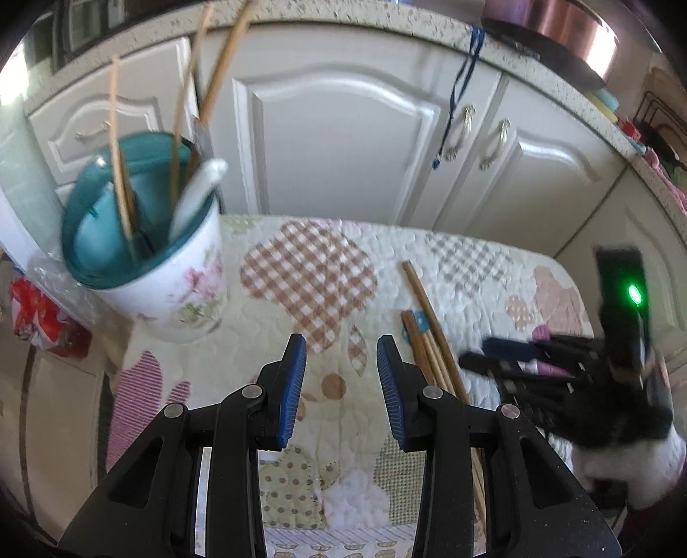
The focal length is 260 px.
Q: Estimate depth: the spot at pixel column 364, row 92. Roughly is fine.
A: Estimated at 0.30m.
Q: Which is the closer of the two, the spot at pixel column 376, row 463 or the spot at pixel column 384, row 171?
A: The spot at pixel column 376, row 463 is closer to the camera.
Q: Please tell me the depth of the spot at pixel column 348, row 231 as seen from the camera. Roughly is fine.
A: The spot at pixel column 348, row 231 sits about 0.29m away.
Q: Range to the spot at pixel column 170, row 256? Roughly is fine.
A: That's 0.12m.
Q: State how much farther from the camera the spot at pixel column 533, row 196 is than the spot at pixel column 414, row 351. Roughly is fine.
A: By about 0.21m.
Q: Can you estimate how far the spot at pixel column 376, row 463 is from the spot at pixel column 170, row 256? Roughly is fine.
A: Roughly 0.20m in a straight line.
